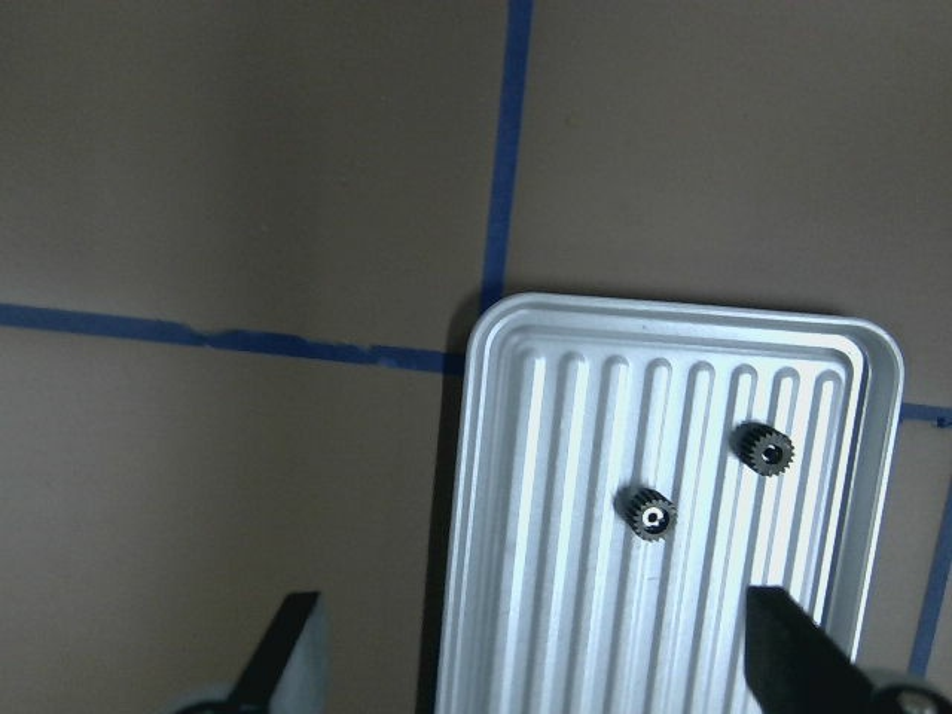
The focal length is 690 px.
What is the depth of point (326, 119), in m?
0.301
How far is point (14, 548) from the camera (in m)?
0.319
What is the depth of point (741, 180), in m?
0.314
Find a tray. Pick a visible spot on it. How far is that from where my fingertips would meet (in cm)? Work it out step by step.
Where the fingertips would meet: at (529, 606), depth ≈ 16.0 cm
Tray: at (670, 313), depth ≈ 31.1 cm
Forward = object depth - fingertip depth = 31.1 - 16.0 = 15.1 cm
Right of the fingertips ≈ 7.4 cm
Down from the fingertips ≈ -7.7 cm
Total distance = √(forward² + right² + down²) = √(15.1² + 7.4² + (-7.7)²) = 18.5 cm
